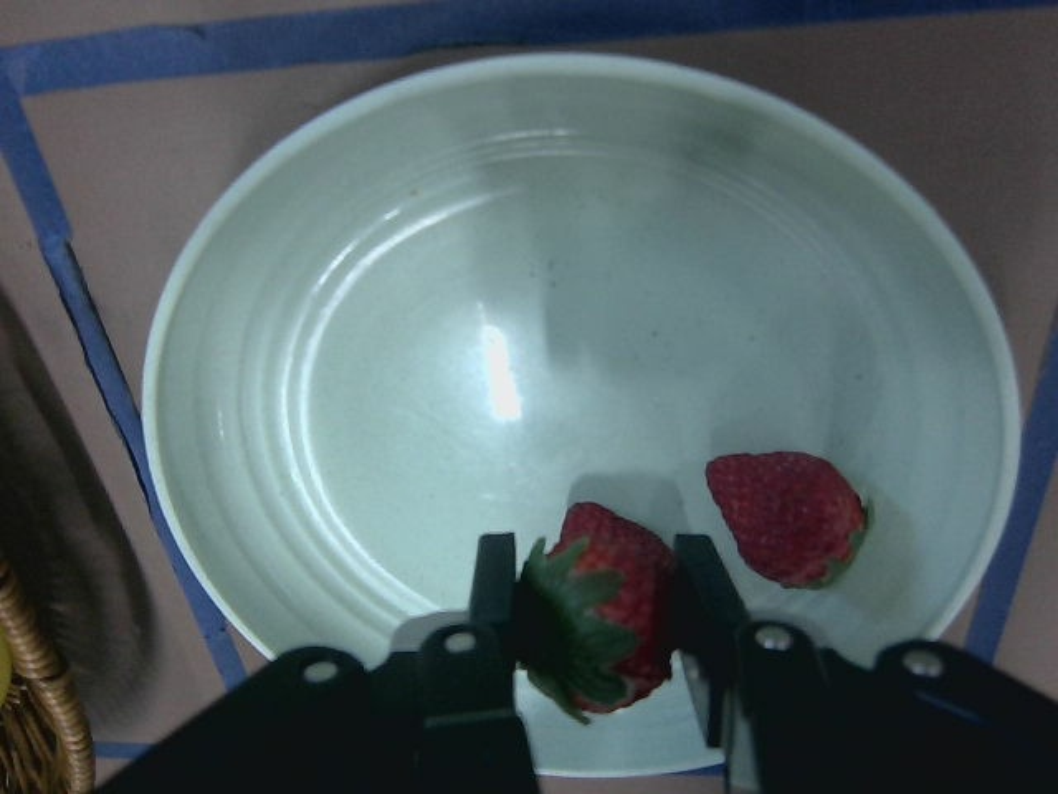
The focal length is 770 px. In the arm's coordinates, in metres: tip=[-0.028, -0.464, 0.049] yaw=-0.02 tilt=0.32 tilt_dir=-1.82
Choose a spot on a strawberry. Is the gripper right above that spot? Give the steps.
Strawberry: pixel (609, 616)
Where the gripper would land: (597, 581)
Offset right in the picture: about 0.003 m
Offset up in the picture: about 0.017 m (measured in the arm's xy plane; from this camera angle, the point appears below the landing spot)
Picture right, in the arm's axes = (cos(yaw), sin(yaw)) = (cos(-0.02), sin(-0.02)) = (1.000, -0.020)
Picture up, in the arm's axes = (-sin(yaw), cos(yaw)) = (0.020, 1.000)
Move = offset right * picture right + offset up * picture up = 0.003 * (1.000, -0.020) + 0.017 * (0.020, 1.000) = (0.003, 0.017) m
Target = tip + move = (-0.028, -0.464) + (0.003, 0.017) = (-0.025, -0.447) m
Length of the move = sqrt(0.003^2 + 0.017^2) = 0.017 m
Lined up (within 0.02 m)? 0.017 < 0.02, so yes
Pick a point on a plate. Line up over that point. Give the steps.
Plate: pixel (329, 414)
Where the gripper would land: (597, 581)
Offset right in the picture: about -0.068 m
Offset up in the picture: about 0.014 m
Picture right, in the arm's axes = (cos(yaw), sin(yaw)) = (cos(-0.02), sin(-0.02)) = (1.000, -0.020)
Picture up, in the arm's axes = (-sin(yaw), cos(yaw)) = (0.020, 1.000)
Move = offset right * picture right + offset up * picture up = -0.068 * (1.000, -0.020) + 0.014 * (0.020, 1.000) = (-0.068, 0.015) m
Target = tip + move = (-0.028, -0.464) + (-0.068, 0.015) = (-0.096, -0.449) m
Length of the move = sqrt((-0.068)^2 + 0.015^2) = 0.070 m
Lined up to begin with (within 0.02 m)? 0.070 >= 0.02, so no
